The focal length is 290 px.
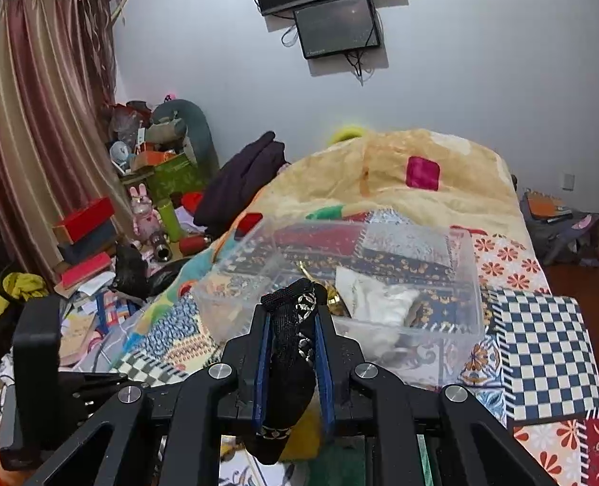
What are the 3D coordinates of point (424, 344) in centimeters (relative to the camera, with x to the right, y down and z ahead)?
(9.2, 7.4, 19.4)

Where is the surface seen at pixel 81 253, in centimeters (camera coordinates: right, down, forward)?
(-91.4, 4.2, 98.9)

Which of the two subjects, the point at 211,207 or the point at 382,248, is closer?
the point at 382,248

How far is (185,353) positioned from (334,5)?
1.51m

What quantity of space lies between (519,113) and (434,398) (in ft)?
5.33

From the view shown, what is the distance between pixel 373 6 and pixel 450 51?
426mm

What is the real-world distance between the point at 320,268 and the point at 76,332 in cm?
71.9

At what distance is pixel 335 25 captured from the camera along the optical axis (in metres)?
1.13

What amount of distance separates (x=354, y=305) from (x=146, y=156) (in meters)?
1.60

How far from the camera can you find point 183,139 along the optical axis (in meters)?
1.69

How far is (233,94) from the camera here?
1.60m

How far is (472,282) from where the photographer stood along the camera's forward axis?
0.23 m

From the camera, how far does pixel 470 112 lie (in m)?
1.19

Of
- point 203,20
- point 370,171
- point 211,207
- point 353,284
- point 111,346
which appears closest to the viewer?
point 353,284

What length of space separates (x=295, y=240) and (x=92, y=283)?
0.82m

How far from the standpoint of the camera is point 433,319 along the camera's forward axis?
285 millimetres

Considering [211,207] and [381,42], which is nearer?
[211,207]

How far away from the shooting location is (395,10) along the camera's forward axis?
1.04 m

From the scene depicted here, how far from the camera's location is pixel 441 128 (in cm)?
129.9

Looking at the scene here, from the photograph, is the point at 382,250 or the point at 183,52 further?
the point at 183,52

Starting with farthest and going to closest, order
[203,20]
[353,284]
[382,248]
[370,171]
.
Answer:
[203,20]
[370,171]
[382,248]
[353,284]

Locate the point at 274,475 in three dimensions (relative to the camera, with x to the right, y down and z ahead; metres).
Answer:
(-0.017, 0.177, 0.172)

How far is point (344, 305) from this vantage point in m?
0.30
